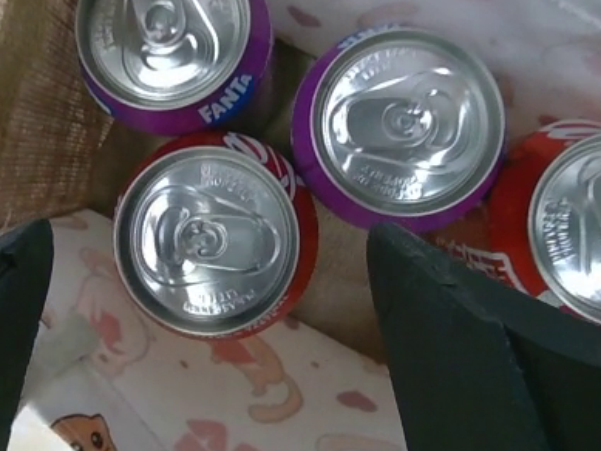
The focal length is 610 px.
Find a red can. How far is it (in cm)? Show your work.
Position in the image: (217, 221)
Opposite edges: (216, 132), (216, 337)
Size in pixels = 337 - 132 = 205 px
Actual size ≈ 5.8 cm
Distance = focal length × actual size / size in pixels = 610 × 5.8 / 205 = 17.3 cm
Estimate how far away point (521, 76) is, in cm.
19.0
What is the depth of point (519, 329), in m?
0.081
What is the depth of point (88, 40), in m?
0.181
